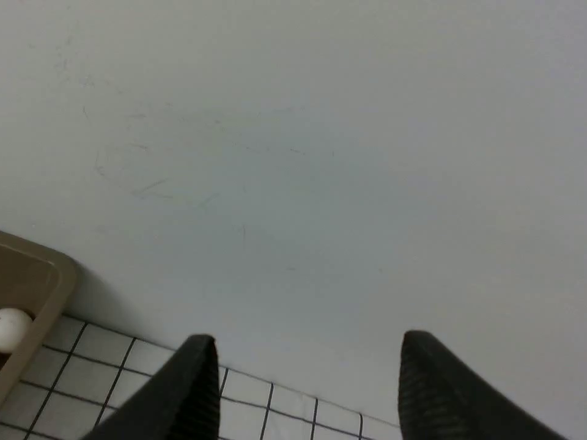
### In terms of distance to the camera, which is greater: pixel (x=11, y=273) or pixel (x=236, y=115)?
pixel (x=11, y=273)

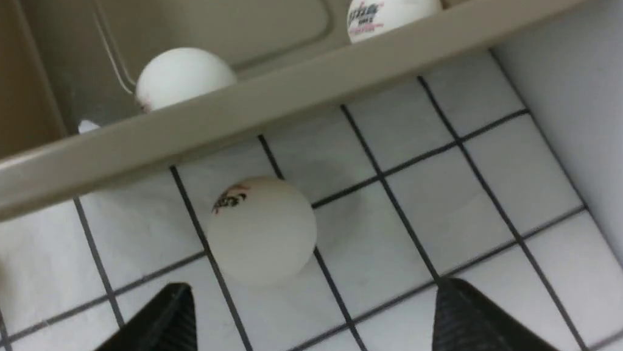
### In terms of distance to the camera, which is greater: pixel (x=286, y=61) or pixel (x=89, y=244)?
pixel (x=286, y=61)

